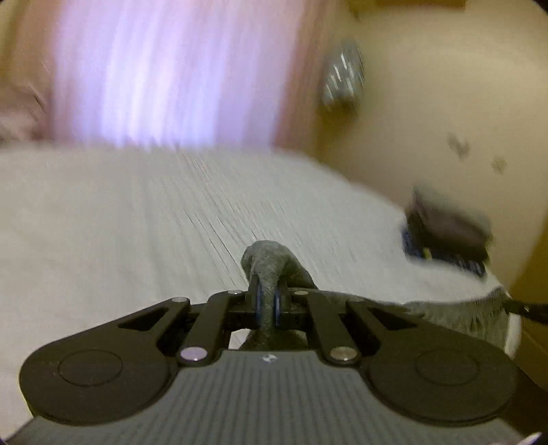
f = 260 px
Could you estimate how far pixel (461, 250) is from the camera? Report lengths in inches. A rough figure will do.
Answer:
About 23 inches.
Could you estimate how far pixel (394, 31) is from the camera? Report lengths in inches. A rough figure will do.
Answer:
About 63 inches.
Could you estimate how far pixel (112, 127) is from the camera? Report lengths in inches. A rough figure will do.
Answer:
About 55 inches.
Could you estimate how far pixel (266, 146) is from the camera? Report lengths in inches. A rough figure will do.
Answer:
About 81 inches.
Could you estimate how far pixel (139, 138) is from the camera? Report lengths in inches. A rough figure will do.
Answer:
About 61 inches.
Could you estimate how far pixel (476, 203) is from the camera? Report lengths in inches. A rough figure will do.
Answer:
About 51 inches.
